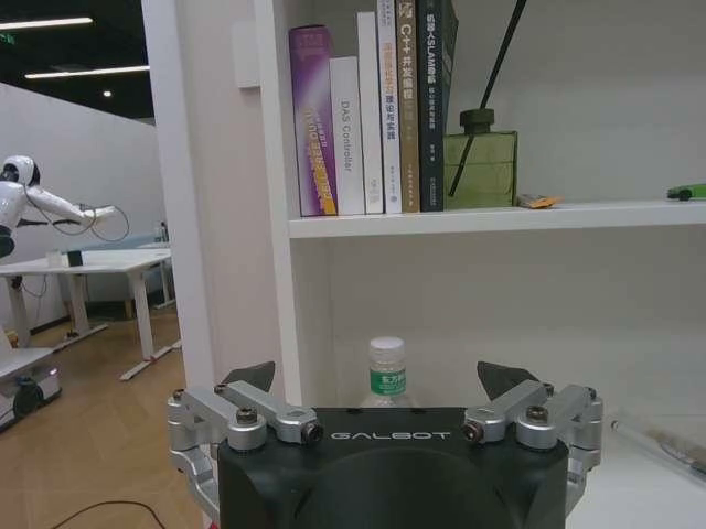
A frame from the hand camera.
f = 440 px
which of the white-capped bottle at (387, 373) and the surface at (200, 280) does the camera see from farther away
The surface at (200, 280)
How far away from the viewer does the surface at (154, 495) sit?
About 166.4 cm
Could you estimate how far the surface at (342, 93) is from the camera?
About 47.0 cm
